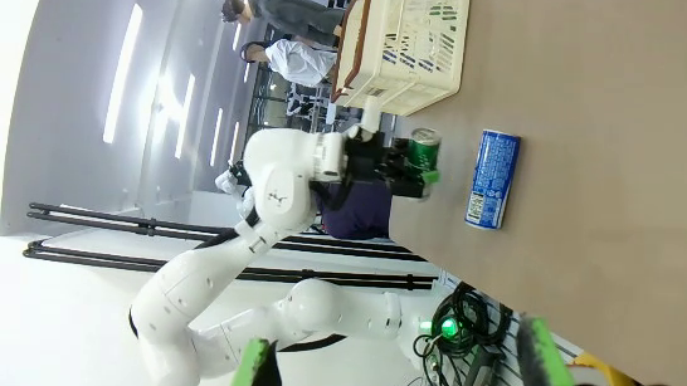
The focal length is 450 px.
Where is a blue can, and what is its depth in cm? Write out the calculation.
Pixel: (498, 147)
Edges: (480, 228), (502, 132)
Apparent size = sqrt((502 - 480)**2 + (228 - 132)**2) = 98 px
Actual size ~ 13.2 cm
Distance = focal length * actual size / apparent size = 450 * 13.2 / 98 = 60.6 cm
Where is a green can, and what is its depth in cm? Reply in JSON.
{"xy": [423, 143], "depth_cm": 80.0}
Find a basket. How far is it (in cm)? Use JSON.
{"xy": [400, 52], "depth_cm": 79.1}
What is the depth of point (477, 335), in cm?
89.3
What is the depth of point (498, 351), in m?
0.821
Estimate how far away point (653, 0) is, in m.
0.360
